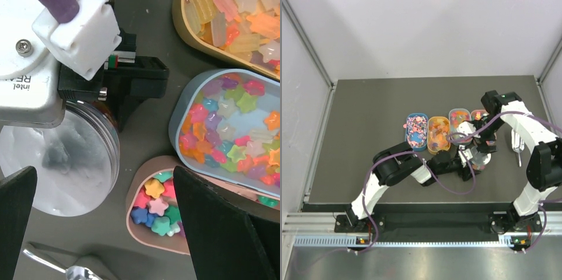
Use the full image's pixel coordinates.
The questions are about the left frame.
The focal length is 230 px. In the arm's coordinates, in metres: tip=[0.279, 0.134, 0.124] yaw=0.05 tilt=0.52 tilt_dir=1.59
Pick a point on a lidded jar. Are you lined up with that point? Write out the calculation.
Lidded jar: at (63, 169)
Going straight down, the gripper lands at: (104, 172)
Gap right in the picture ≈ -0.027 m
Gap up in the picture ≈ 0.002 m
Picture right, in the arm's axes = (cos(yaw), sin(yaw)) = (cos(0.05), sin(0.05)) = (0.999, 0.050)
Picture up, in the arm's axes = (-sin(yaw), cos(yaw)) = (-0.050, 0.999)
Move = gap right × picture right + gap up × picture up = -0.027 × (0.999, 0.050) + 0.002 × (-0.050, 0.999) = (-0.027, 0.001) m
New position = tip + move = (0.279, 0.134) + (-0.027, 0.001) = (0.252, 0.135) m
Length of the move = √((-0.027)² + 0.001²) = 0.027 m
Lined up (within 0.02 m)? 0.027 ≥ 0.02, so no
